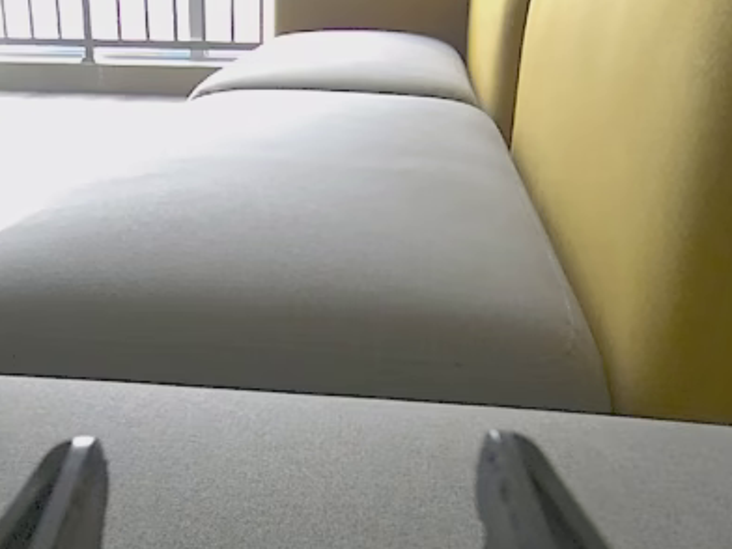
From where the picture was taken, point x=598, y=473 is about 43.3 cm away.
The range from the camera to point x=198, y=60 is 334.2 cm.
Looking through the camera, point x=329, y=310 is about 68.2 cm away.
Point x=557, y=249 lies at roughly 91.4 cm from the camera.
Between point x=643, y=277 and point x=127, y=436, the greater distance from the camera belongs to point x=643, y=277.
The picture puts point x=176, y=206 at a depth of 87.8 cm.
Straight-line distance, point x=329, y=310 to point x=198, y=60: 283.8 cm.
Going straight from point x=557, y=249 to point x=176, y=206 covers 36.9 cm.
